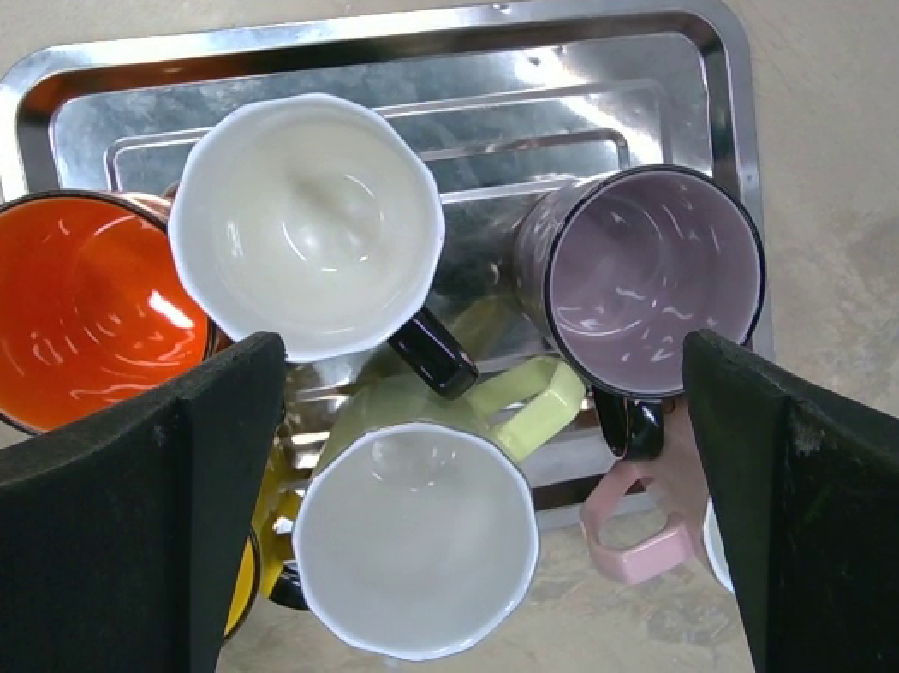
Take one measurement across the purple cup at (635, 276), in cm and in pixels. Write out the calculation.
Real size ≈ 8.9 cm
Opposite edges: (550, 342), (733, 201)
Apparent size = √((733 - 550)² + (342 - 201)²) = 231 px
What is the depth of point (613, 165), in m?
0.338
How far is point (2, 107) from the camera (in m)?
0.287
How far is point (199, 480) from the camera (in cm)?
10.5
